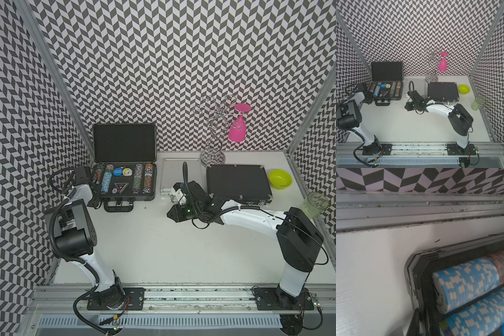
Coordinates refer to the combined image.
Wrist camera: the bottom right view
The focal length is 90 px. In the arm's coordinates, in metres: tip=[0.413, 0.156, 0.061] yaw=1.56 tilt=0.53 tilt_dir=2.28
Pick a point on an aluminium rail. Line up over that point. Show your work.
Aluminium rail: at (377, 216)
Spot straight below the gripper: (402, 290)
Error right in the image ≈ -0.025 m
Error up in the image ≈ 0.097 m
Image right, in the arm's axes = (cos(yaw), sin(yaw)) = (cos(1.56), sin(1.56)) = (0.011, 1.000)
Image up, in the arm's axes = (-sin(yaw), cos(yaw)) = (-1.000, 0.011)
Move = error right * image right + error up * image up = -0.025 * (0.011, 1.000) + 0.097 * (-1.000, 0.011) = (-0.097, -0.024) m
Target = tip + move = (0.413, 0.156) + (-0.097, -0.024) = (0.316, 0.132) m
Length of the move = sqrt((-0.097)^2 + (-0.024)^2) = 0.100 m
Lined up already (within 0.02 m)? 0.100 >= 0.02, so no
